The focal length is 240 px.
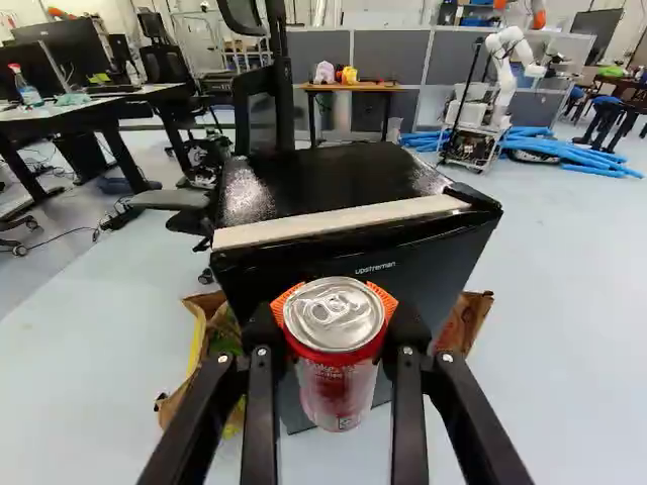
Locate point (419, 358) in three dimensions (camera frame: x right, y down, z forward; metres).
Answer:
(0.045, 0.055, 0.126)

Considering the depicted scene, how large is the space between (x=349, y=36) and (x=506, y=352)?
3067 mm

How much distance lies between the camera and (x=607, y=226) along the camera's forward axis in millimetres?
1806

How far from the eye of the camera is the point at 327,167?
1.849ft

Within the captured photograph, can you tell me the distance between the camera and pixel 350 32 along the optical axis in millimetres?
2433

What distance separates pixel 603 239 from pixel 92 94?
3.82 meters

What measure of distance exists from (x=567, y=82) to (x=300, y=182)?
3.93m

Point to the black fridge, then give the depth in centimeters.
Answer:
(333,174), 53.3 centimeters

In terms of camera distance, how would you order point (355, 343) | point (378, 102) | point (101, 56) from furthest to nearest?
point (378, 102) > point (101, 56) > point (355, 343)

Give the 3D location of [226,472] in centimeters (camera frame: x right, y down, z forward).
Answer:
(-33.6, 69.4, 75.3)

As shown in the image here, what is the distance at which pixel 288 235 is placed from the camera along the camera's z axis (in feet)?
1.17

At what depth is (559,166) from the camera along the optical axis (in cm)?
275.6

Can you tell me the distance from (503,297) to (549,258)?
571 mm

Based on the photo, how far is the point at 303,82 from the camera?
9.269 feet

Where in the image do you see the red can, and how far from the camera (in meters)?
(335, 386), 0.146 meters

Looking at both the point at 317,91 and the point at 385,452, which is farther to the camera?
the point at 317,91

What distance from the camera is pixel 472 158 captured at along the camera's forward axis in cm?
252.3

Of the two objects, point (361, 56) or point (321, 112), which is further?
point (321, 112)

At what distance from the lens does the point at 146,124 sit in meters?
4.10
